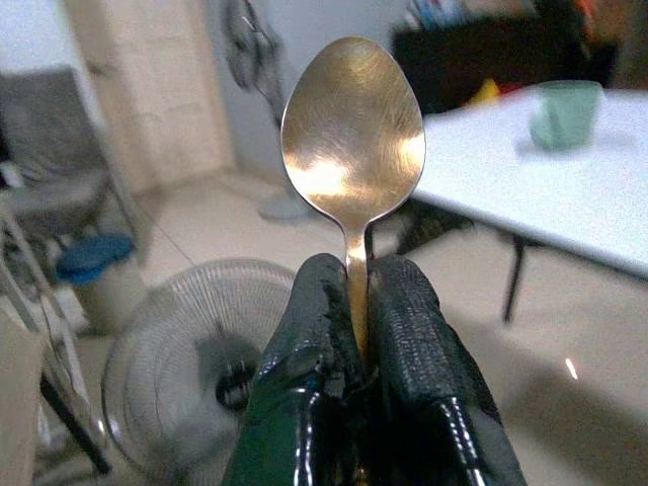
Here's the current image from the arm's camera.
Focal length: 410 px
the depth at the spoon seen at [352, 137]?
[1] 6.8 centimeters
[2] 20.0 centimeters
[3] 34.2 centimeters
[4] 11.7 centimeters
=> 4
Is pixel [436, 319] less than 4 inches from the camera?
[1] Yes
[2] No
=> 1
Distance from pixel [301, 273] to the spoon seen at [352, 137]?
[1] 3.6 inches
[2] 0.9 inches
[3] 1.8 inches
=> 3
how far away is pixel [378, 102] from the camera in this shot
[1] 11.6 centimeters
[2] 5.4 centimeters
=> 1
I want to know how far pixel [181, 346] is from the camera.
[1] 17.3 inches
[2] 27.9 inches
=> 2
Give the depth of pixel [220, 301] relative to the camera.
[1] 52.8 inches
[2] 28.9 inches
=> 2
